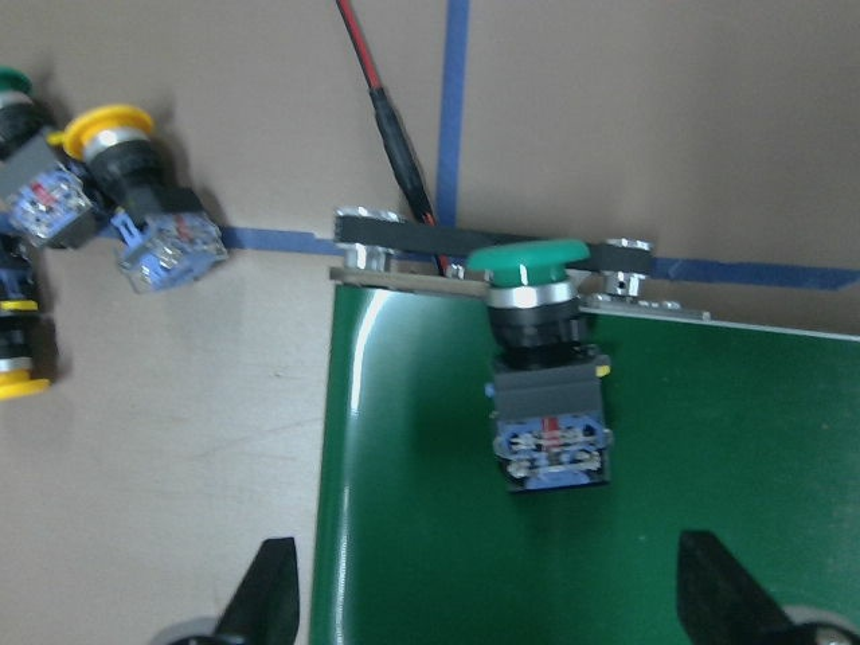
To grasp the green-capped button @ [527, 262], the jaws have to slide right.
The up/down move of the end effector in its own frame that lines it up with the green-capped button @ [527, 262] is 7 centimetres up.
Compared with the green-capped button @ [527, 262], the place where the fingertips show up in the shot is lower.
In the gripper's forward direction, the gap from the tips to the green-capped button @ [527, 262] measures 5 centimetres.
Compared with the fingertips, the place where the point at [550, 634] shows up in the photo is lower.
